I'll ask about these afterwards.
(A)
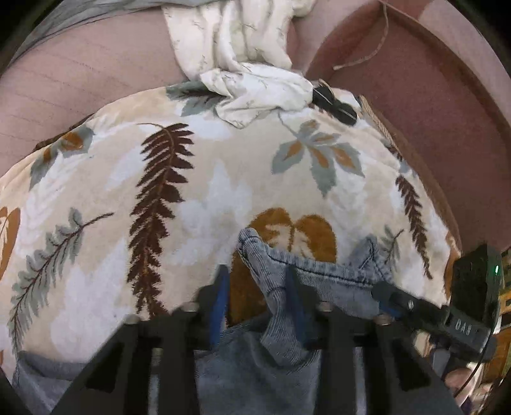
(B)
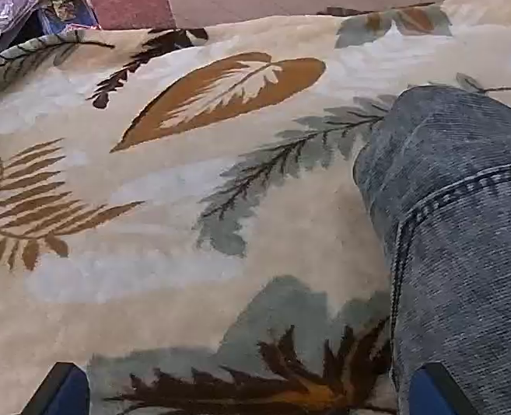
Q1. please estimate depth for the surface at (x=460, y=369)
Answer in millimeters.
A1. About 131 millimeters.

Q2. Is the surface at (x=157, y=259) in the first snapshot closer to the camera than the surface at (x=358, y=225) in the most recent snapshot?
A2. Yes.

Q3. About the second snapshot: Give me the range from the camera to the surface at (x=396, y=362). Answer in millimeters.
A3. About 163 millimeters.

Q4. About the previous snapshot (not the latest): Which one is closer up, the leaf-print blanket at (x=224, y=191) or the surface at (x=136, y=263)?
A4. The surface at (x=136, y=263).

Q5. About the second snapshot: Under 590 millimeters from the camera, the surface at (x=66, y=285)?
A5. Yes.

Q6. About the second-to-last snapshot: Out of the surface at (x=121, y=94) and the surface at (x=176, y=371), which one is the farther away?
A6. The surface at (x=121, y=94).

